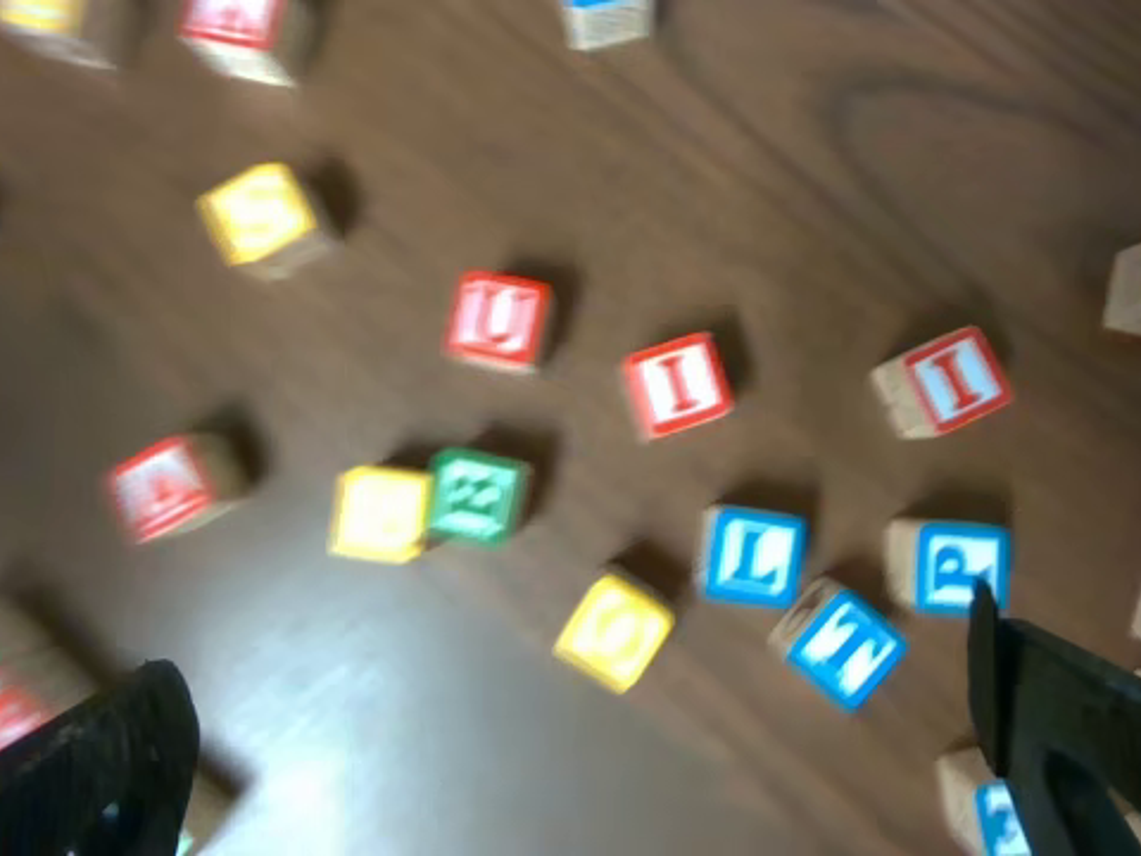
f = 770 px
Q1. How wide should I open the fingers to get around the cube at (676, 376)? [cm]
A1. 3 cm

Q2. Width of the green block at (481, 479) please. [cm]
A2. 3 cm

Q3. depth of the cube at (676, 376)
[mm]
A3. 267 mm

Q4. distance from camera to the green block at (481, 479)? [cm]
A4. 27 cm

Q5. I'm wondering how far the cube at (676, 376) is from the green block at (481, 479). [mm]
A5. 77 mm

